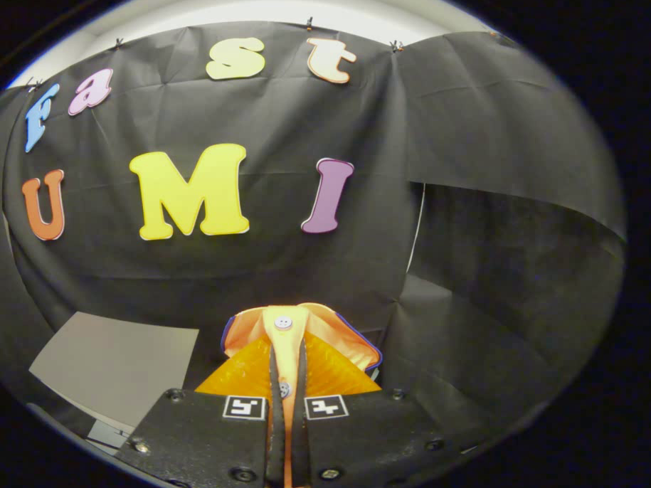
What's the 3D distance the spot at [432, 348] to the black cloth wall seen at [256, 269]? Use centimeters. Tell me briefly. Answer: roughly 76.3 cm
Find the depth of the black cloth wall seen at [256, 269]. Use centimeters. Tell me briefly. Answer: Estimated at 75.9 cm.
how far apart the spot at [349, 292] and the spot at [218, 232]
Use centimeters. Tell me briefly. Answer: About 56.1 cm, straight-line.
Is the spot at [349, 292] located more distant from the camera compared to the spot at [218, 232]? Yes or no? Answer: Yes.
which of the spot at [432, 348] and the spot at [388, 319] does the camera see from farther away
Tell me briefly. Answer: The spot at [388, 319] is the more distant one.
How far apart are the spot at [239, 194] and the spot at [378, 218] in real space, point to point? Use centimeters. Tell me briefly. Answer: My estimate is 48.3 cm.
